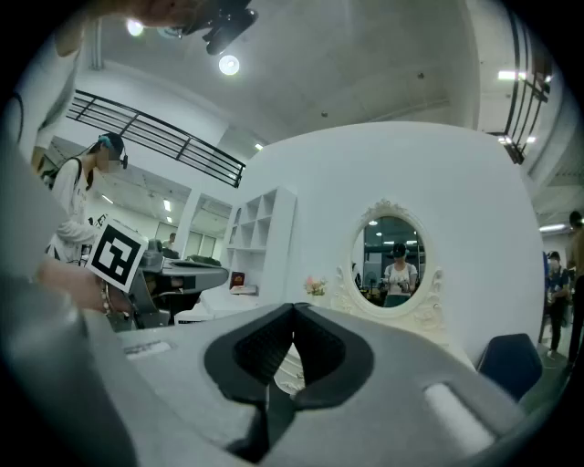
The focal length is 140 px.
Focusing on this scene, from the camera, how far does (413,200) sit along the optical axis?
70.0 centimetres

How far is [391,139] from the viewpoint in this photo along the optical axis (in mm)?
888

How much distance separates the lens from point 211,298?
101.6cm

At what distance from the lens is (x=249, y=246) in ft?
5.51

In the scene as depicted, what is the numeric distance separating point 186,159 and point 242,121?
2.33m

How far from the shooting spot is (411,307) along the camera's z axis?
534mm

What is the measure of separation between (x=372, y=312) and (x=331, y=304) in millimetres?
278

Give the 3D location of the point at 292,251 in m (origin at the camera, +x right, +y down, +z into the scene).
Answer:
(-0.005, 0.177, 1.295)

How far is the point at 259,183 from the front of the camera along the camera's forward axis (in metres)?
2.29

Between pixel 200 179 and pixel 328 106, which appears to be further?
pixel 328 106

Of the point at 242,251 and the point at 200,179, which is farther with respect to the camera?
the point at 200,179

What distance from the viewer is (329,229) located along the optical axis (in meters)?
1.09

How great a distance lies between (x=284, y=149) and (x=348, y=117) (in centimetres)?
305.6

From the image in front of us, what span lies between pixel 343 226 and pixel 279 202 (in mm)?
633

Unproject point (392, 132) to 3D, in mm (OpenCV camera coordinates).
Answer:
(866, -869, 883)

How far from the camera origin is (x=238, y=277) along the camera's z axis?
1570 millimetres

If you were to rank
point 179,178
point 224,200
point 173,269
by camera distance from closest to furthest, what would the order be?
point 173,269 < point 179,178 < point 224,200
